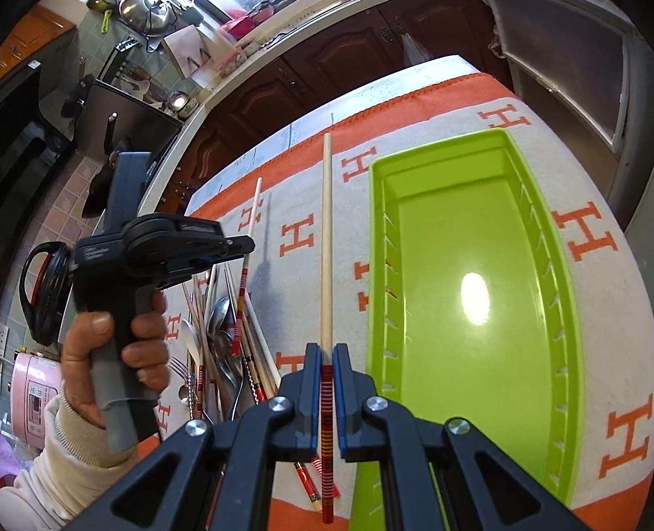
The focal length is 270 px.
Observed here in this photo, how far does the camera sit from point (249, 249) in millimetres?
265

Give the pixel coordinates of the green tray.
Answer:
(574, 330)

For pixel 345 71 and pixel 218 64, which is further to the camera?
pixel 218 64

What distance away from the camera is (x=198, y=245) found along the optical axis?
166 millimetres

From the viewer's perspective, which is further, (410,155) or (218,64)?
(218,64)

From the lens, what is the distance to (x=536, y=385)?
0.111m

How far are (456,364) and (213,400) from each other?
0.252 meters

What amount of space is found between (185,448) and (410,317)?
0.161 meters

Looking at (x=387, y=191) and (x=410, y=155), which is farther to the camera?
(x=387, y=191)

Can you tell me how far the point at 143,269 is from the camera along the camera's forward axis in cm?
13.5

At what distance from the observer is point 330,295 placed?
138mm

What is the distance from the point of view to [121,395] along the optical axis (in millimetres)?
108

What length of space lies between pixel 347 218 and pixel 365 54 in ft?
2.571

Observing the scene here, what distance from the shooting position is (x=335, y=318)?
0.710 ft

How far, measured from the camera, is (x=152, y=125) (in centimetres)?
74.7

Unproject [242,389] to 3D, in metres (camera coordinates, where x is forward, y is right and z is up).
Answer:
(0.235, -0.083, -0.121)

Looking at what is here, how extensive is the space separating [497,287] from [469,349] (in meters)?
0.046

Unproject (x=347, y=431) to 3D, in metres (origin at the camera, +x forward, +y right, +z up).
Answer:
(0.067, 0.006, -0.048)
